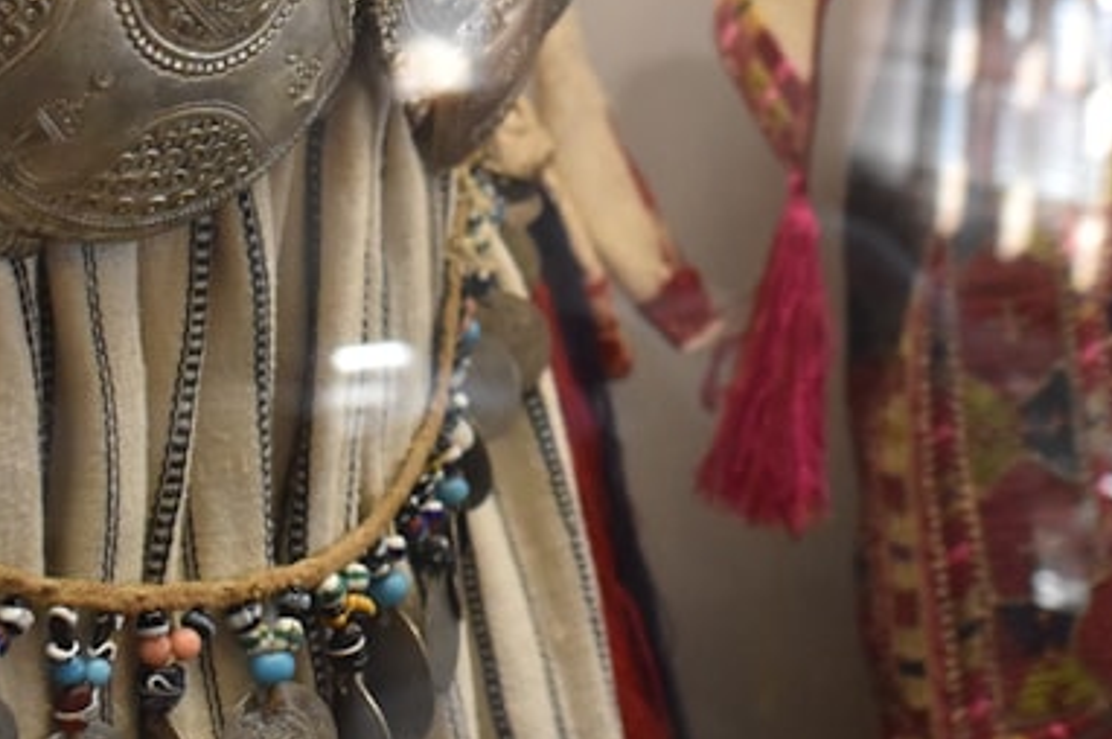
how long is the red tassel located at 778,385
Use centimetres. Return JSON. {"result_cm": 10.6}
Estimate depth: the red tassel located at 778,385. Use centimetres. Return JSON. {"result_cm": 94.5}
